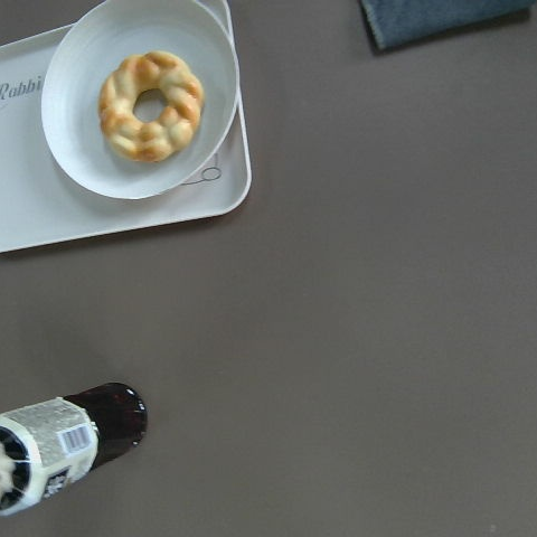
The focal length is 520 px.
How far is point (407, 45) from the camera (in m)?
0.441
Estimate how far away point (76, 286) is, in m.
0.519
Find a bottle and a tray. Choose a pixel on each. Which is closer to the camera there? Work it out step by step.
Bottle: pixel (37, 448), depth ≈ 32.9 cm
Tray: pixel (22, 204), depth ≈ 54.5 cm
Compare the depths: 32.9 < 54.5
Closer: bottle
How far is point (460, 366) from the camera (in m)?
0.409
